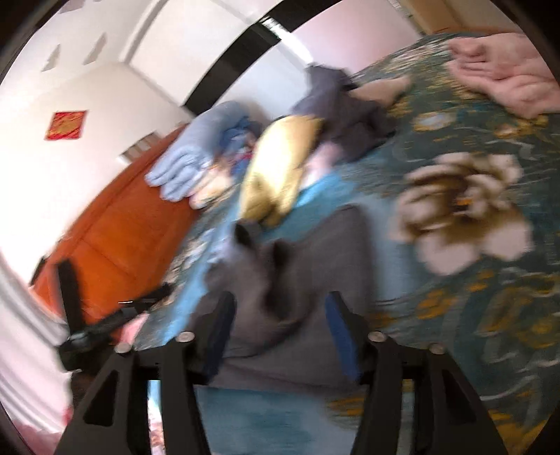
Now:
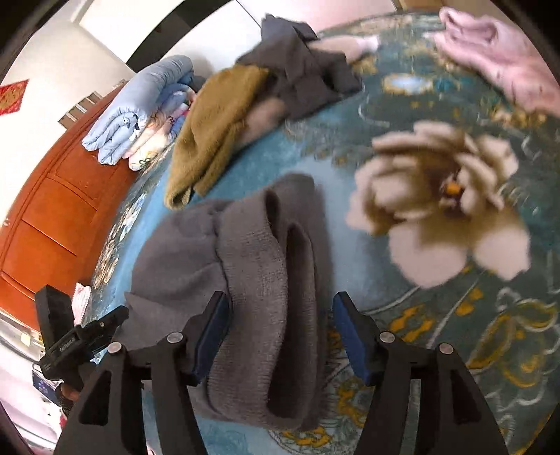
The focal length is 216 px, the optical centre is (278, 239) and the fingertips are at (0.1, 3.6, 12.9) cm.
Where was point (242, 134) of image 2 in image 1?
[304, 178]
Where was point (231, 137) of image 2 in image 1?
[294, 181]
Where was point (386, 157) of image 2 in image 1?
[417, 187]
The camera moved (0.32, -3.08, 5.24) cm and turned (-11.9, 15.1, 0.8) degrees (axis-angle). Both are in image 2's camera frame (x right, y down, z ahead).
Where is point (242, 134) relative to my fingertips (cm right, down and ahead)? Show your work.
In image 1: (304, 178)
Lens distortion: too large to triangulate
Depth by eye ≈ 29.5 cm
Right of the camera ≈ -5.5 cm
Down from the camera ≈ -15.9 cm
Offset = (right, down, depth) - fingertips = (-5.5, -15.9, 29.5) - (0.1, 3.6, 12.9) = (-5.6, -19.5, 16.6) cm
Between the fingers? no
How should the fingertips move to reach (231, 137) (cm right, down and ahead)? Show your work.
In image 1: (294, 181)
Lens distortion: too large to triangulate
Depth by eye ≈ 28.8 cm
Right of the camera ≈ -6.9 cm
Down from the camera ≈ -15.1 cm
Offset = (right, down, depth) - fingertips = (-6.9, -15.1, 28.8) - (0.1, 3.6, 12.9) = (-7.0, -18.7, 15.9) cm
Between the fingers? no
